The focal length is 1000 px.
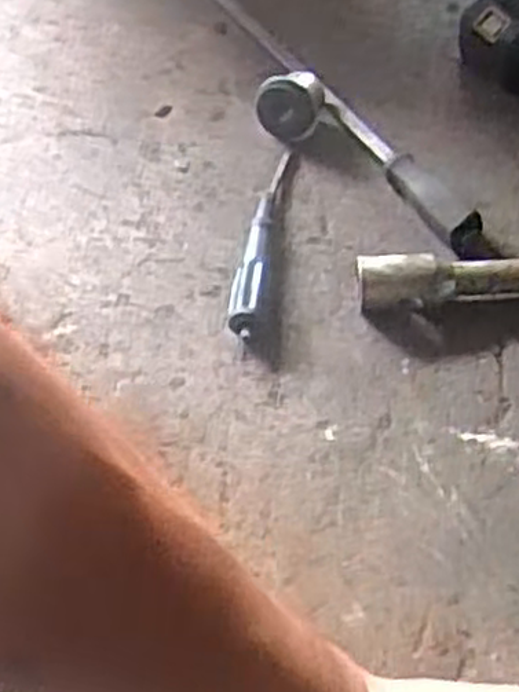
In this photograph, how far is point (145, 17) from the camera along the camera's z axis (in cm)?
97.3

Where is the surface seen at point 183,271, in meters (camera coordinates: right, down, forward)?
(-0.057, -0.057, 0.757)

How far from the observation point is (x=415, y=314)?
706 mm

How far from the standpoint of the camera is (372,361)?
694mm

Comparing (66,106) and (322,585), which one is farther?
(66,106)

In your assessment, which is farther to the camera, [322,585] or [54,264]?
[54,264]

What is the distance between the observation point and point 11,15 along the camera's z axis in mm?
984

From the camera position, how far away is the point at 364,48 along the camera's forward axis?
981 millimetres

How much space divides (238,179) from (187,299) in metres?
0.13

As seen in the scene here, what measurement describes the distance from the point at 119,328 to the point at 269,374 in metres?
0.12

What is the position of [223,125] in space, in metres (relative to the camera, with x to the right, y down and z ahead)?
(-0.031, -0.195, 0.866)

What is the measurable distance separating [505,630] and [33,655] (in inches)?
13.54

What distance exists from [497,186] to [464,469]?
0.882 feet

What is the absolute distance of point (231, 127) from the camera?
86.1 cm

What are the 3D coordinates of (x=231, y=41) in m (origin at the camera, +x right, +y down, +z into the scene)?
(-0.027, -0.294, 0.940)

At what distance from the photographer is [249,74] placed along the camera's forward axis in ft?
2.95

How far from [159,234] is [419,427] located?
0.26 m

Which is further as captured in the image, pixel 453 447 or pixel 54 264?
pixel 54 264

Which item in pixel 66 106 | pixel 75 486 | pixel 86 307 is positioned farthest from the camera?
pixel 66 106

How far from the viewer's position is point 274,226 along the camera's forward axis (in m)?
0.77

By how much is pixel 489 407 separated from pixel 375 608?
0.16 m

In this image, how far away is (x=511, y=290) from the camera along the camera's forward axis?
716 millimetres

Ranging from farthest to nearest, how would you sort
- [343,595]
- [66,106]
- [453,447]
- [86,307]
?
1. [66,106]
2. [86,307]
3. [453,447]
4. [343,595]
